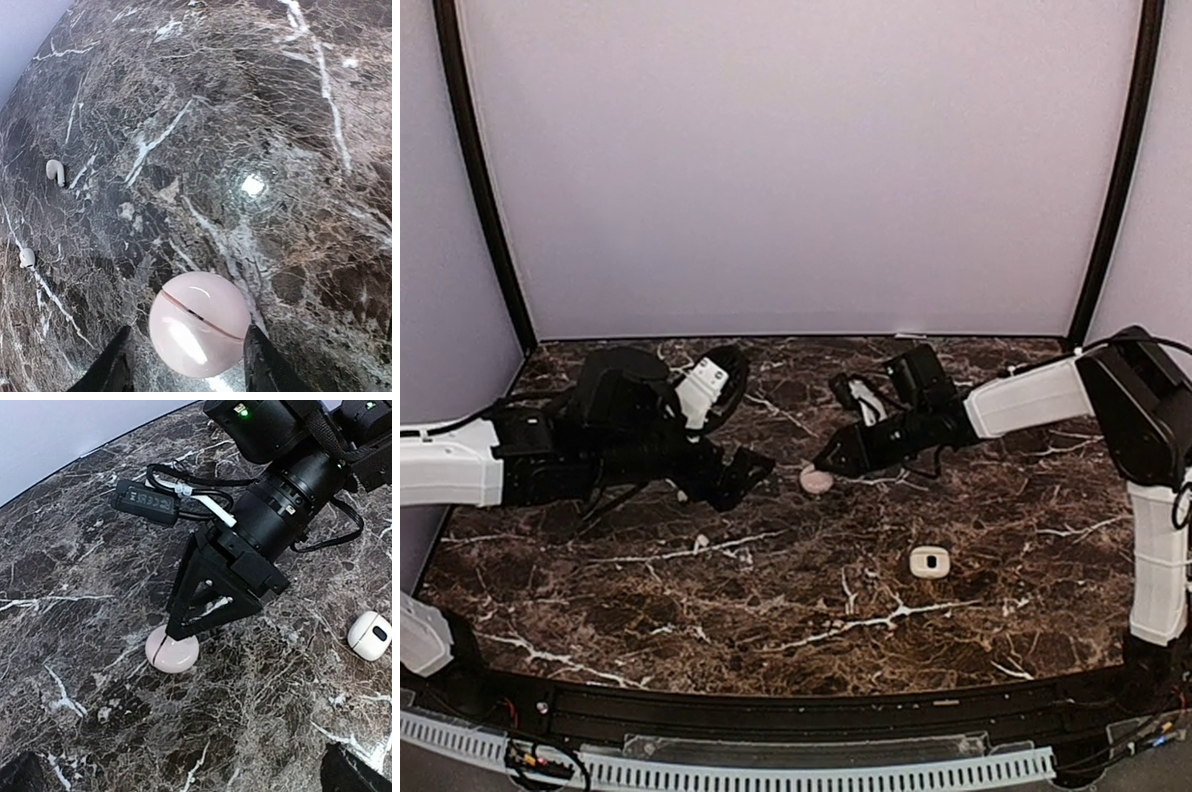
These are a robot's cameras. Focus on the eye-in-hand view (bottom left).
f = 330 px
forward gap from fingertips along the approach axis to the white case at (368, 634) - 0.193 m
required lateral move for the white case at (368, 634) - Right
